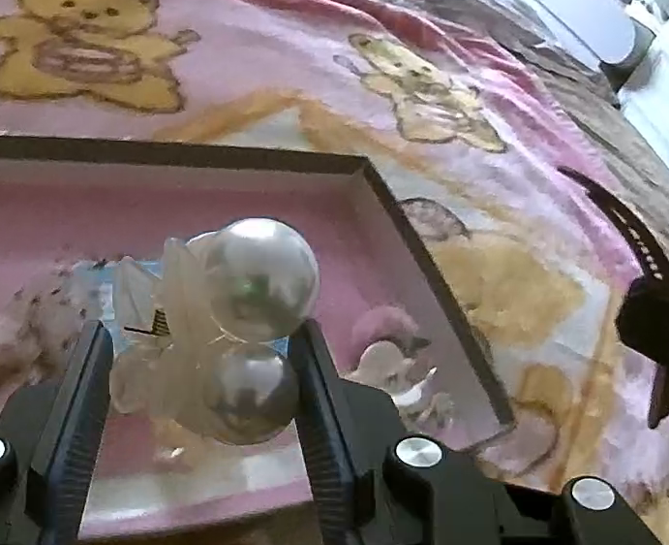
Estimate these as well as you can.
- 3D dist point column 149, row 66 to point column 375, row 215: 8.8 inches
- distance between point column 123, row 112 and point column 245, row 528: 12.0 inches
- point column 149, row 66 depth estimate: 18.0 inches
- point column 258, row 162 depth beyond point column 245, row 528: 5.7 inches
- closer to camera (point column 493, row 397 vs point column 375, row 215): point column 493, row 397
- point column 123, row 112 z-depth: 16.1 inches
